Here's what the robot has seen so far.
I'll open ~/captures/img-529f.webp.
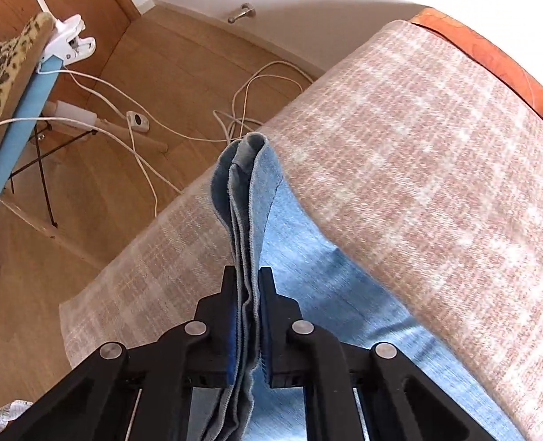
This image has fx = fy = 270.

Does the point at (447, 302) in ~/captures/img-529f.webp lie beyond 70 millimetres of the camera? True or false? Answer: True.
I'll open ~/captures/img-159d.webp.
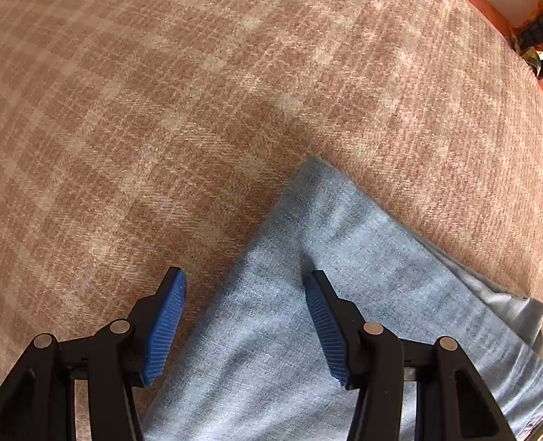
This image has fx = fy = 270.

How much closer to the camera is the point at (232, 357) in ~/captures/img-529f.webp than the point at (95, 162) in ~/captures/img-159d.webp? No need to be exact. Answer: 99 millimetres.
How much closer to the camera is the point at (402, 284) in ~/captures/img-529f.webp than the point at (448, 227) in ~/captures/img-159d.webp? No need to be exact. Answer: 27 millimetres.
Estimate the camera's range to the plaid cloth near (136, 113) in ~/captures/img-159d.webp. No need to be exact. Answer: 172 millimetres.
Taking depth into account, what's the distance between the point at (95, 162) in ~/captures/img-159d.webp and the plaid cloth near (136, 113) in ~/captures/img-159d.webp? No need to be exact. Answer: 49 millimetres.
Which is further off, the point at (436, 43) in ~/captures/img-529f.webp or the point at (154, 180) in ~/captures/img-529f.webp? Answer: The point at (154, 180) in ~/captures/img-529f.webp.
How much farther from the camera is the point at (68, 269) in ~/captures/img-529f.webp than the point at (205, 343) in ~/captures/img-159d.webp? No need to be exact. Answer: 480 millimetres.
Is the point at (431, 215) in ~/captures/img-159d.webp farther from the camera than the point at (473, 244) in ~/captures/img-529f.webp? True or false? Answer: True.
